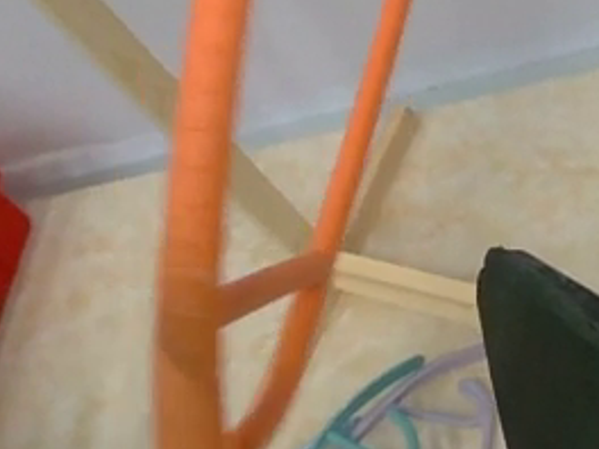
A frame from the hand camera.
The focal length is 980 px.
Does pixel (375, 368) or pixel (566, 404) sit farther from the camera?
I think pixel (375, 368).
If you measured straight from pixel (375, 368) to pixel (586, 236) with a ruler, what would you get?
15.7 centimeters
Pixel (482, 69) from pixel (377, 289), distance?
approx 18.8 centimeters
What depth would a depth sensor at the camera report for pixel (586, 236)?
Estimated at 61.9 centimeters.
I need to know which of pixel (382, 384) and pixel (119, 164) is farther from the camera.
It's pixel (119, 164).
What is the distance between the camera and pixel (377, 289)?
65.6 centimeters from the camera.
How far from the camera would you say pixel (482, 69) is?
Around 72.1 centimeters.
